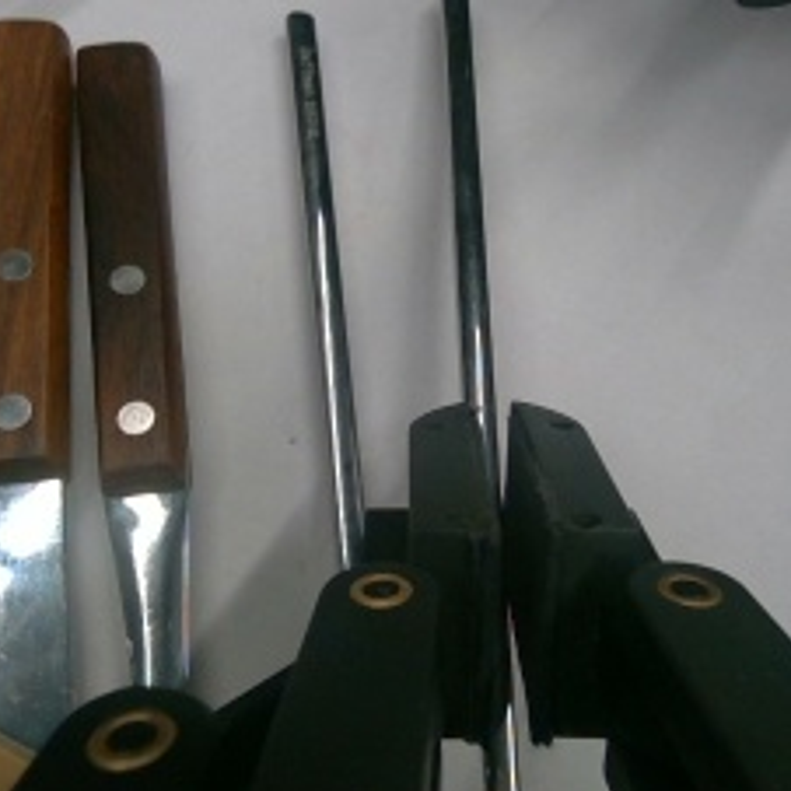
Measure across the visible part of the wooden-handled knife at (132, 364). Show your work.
Real size ≈ 1.3 cm
Edge pixels: (96, 367), (180, 361)
Size in the image = √((180 - 96)² + (367 - 361)²) = 84 px
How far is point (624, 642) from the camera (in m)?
0.072
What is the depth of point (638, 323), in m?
0.152
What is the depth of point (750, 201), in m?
0.169
